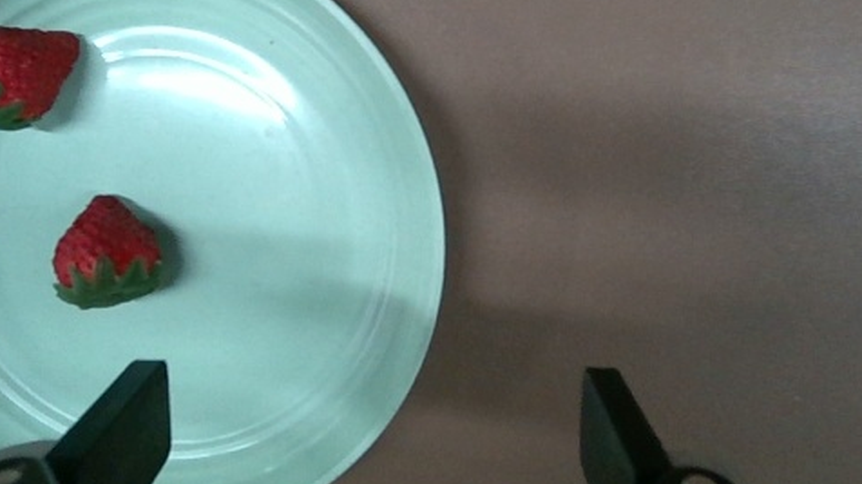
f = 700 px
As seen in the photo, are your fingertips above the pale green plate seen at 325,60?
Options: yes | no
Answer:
no
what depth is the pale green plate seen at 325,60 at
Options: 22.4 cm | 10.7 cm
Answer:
22.4 cm
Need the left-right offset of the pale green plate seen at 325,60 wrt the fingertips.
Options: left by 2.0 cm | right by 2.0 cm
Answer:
left by 2.0 cm
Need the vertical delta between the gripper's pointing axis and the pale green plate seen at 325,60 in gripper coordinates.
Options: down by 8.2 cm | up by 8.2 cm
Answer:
up by 8.2 cm
